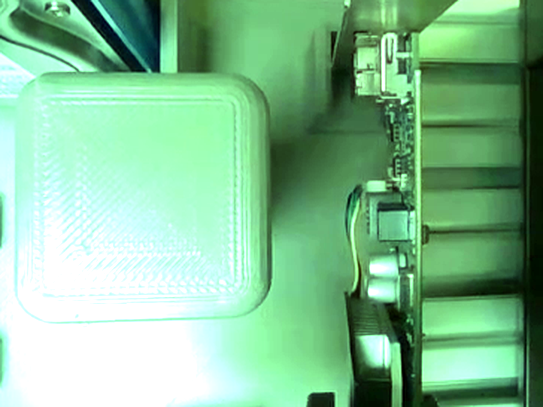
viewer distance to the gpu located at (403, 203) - 12.9 cm.
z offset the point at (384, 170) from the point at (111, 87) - 14.1 cm.
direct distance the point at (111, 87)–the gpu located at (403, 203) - 8.0 cm.
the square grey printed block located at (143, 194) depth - 6.4 cm.
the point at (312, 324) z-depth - 20.5 cm.
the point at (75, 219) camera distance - 6.5 cm.
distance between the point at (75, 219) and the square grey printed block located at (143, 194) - 0.8 cm.
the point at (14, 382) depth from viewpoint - 20.0 cm.
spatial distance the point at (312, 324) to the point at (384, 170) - 6.0 cm.
